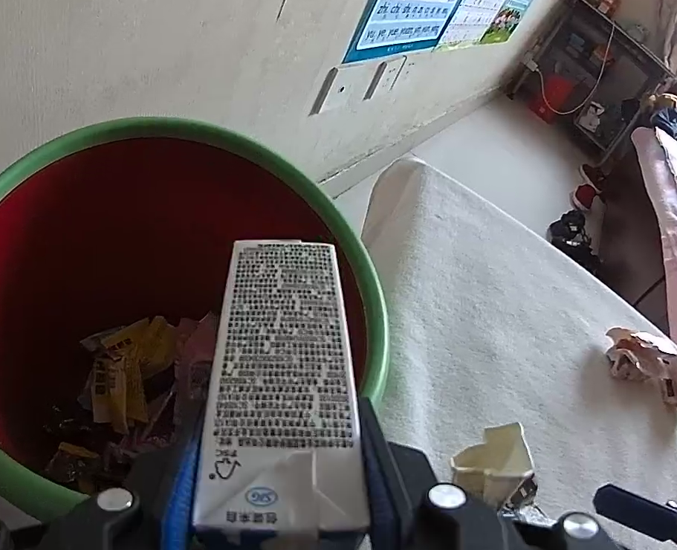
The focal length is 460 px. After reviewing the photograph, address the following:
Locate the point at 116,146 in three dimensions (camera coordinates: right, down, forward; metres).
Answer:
(-0.136, -0.082, 0.253)

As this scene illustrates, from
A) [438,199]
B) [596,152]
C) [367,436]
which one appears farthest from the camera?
[596,152]

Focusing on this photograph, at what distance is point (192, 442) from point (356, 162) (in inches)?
39.50

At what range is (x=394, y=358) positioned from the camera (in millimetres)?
261

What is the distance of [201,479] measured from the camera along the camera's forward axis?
0.09m

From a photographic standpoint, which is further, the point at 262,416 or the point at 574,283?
the point at 574,283

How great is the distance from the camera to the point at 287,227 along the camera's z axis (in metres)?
0.29

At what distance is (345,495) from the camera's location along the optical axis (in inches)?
3.42

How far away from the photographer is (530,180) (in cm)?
164.1

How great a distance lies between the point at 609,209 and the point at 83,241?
1915mm

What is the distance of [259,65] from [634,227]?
1.29 meters

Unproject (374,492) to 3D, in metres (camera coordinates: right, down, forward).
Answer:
(0.008, 0.043, 0.083)

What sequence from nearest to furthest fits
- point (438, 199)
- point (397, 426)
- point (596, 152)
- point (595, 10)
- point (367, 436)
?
1. point (367, 436)
2. point (397, 426)
3. point (438, 199)
4. point (595, 10)
5. point (596, 152)

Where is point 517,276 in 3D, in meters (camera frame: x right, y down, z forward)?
(0.155, 0.000, 0.374)

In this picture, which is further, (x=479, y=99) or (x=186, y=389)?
(x=479, y=99)

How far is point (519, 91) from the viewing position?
2.23 meters

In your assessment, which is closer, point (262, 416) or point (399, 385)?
point (262, 416)

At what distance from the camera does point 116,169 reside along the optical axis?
0.862ft

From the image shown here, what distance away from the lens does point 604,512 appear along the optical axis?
0.643ft

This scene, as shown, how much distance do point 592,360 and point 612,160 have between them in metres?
2.24

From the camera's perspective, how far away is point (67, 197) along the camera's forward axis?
0.25m

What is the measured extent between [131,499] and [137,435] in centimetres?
30.5

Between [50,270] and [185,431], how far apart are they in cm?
24.5
